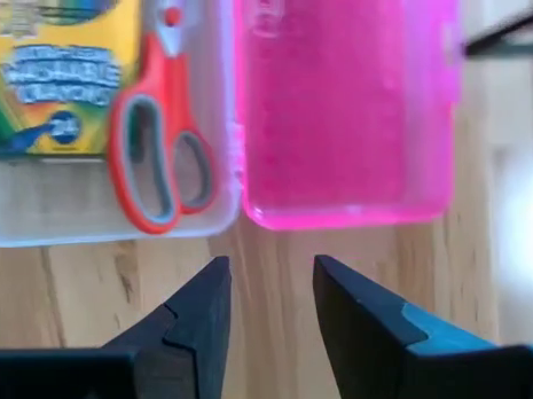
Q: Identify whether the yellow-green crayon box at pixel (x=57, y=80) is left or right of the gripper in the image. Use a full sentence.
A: Relative to my fingers, the yellow-green crayon box at pixel (x=57, y=80) is on my left.
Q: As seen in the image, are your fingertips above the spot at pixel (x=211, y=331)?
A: Yes.
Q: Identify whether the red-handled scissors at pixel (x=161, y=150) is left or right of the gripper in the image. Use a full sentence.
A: Relative to my fingers, the red-handled scissors at pixel (x=161, y=150) is on my left.
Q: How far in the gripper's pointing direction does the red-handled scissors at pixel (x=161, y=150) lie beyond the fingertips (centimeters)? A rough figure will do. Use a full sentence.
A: Depth-wise, along the approach, the red-handled scissors at pixel (x=161, y=150) lies in front of the fingers by 9 centimeters.
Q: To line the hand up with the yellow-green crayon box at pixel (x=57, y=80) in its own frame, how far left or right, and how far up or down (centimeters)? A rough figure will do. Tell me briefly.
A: It's 10 centimeters to the left and 5 centimeters up.
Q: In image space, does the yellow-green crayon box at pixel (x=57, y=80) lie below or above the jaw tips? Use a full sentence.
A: In the picture, the yellow-green crayon box at pixel (x=57, y=80) is above the jaw tips.
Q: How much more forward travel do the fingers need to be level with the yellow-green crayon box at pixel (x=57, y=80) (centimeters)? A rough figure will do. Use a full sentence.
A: The yellow-green crayon box at pixel (x=57, y=80) lies ahead of the gripper tips, along the gripper axis, by 9 centimeters.
